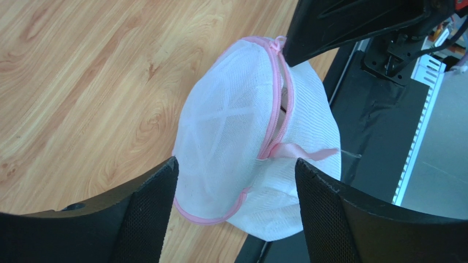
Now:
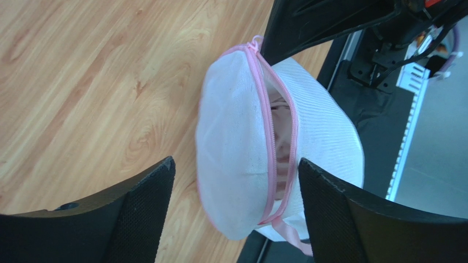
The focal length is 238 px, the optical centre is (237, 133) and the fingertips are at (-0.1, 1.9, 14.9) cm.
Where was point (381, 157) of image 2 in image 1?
[392, 150]
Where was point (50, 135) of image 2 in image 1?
[63, 113]
